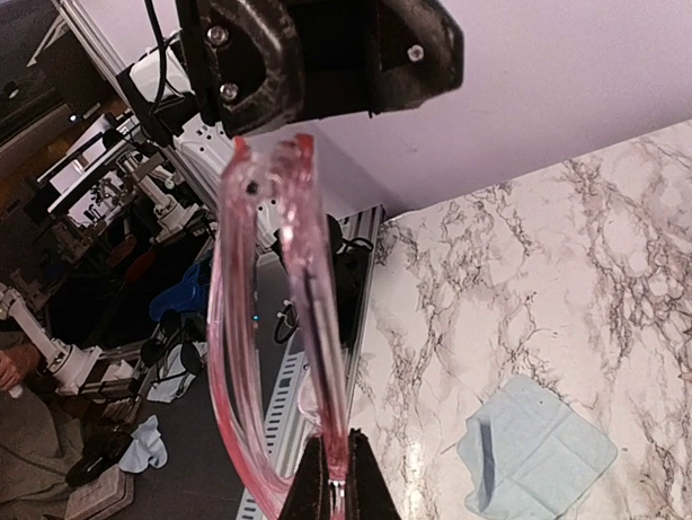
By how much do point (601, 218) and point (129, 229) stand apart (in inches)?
142.14

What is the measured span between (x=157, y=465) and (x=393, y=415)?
15.25 inches

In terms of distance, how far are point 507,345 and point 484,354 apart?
2.7 cm

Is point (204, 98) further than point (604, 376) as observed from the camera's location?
No

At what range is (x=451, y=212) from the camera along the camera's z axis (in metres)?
0.604

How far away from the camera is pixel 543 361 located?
13.56 inches

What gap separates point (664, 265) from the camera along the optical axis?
0.330m

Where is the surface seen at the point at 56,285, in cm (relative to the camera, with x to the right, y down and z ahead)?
(-225.4, 20.9, 245.6)

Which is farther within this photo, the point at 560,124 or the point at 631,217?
the point at 560,124

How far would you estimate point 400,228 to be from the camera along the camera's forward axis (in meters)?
0.645

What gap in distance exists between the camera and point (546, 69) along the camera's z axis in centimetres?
50.4

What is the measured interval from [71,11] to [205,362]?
0.709 meters

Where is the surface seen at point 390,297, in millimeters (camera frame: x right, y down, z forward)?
(61, 51, 534)

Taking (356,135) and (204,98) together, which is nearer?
(204,98)

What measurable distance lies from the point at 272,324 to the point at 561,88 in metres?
0.611

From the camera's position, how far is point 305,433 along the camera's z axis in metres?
0.429

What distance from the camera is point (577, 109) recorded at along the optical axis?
53.2 centimetres

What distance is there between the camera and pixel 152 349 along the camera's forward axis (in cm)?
71.3

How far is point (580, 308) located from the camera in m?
0.362

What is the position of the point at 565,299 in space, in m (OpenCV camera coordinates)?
(0.241, 0.044, 0.381)

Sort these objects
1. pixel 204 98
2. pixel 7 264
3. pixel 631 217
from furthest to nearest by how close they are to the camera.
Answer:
pixel 7 264 > pixel 631 217 > pixel 204 98

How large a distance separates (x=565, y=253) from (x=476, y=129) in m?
0.277

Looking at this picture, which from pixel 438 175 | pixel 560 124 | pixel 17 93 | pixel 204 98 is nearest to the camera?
pixel 204 98
